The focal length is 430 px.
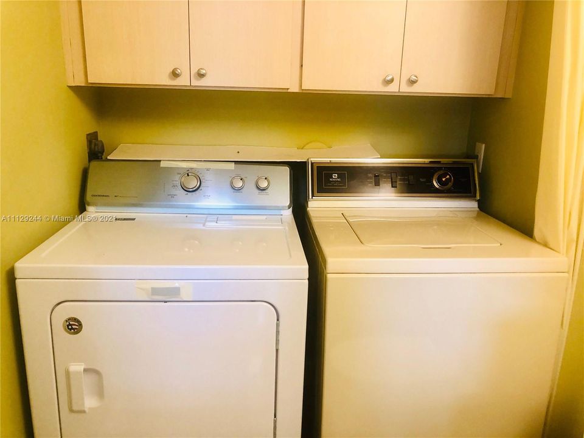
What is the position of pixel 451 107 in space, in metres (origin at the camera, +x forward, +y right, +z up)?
(1.97, 0.73, 0.51)

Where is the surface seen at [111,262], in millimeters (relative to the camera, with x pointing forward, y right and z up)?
(1147, -480, -115)

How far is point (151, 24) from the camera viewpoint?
4.77 feet

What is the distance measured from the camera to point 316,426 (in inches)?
57.7

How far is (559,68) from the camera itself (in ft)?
4.02

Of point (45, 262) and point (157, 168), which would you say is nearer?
point (45, 262)

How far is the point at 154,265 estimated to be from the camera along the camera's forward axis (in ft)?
3.74

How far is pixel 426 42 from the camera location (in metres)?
1.53

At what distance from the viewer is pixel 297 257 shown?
123cm

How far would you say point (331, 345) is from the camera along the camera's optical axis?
1.27 m

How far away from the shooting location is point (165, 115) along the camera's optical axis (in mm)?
1901

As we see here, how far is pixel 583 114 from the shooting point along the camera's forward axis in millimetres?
1230

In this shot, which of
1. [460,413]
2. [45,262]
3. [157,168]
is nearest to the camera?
[45,262]

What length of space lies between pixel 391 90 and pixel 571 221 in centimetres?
72

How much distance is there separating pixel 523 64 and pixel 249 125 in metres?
1.09

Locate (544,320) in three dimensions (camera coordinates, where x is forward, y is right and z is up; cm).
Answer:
(129, 75, -30)

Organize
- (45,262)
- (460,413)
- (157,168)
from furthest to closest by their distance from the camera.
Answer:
(157,168), (460,413), (45,262)

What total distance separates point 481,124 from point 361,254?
103 cm

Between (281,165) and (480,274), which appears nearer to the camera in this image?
(480,274)

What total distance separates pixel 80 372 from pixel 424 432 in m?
1.05

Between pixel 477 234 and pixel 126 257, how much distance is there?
1.11m

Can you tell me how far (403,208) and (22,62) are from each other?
4.54ft

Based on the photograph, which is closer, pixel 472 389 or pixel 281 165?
pixel 472 389
